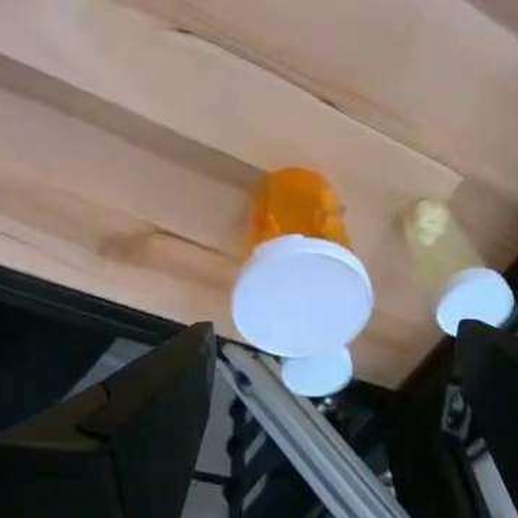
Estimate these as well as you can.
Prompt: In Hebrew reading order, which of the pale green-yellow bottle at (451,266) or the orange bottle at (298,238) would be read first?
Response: the pale green-yellow bottle

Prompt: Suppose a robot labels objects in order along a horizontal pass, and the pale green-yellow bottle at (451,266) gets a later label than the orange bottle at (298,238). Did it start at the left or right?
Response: left

